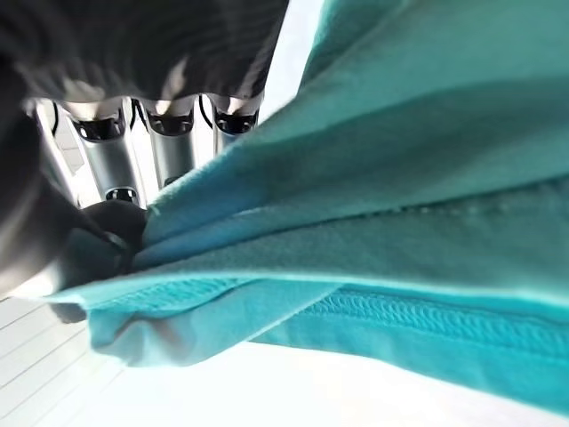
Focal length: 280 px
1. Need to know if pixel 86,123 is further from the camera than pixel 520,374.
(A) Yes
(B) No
(B) No
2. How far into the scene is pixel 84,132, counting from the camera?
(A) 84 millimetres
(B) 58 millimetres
(A) 84 millimetres
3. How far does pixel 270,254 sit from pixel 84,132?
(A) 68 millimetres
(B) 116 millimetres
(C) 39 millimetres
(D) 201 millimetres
(A) 68 millimetres
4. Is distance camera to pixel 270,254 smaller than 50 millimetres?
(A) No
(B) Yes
(A) No
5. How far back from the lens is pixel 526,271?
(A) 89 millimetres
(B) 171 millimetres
(A) 89 millimetres
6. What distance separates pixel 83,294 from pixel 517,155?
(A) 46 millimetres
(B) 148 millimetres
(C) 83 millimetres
(B) 148 millimetres
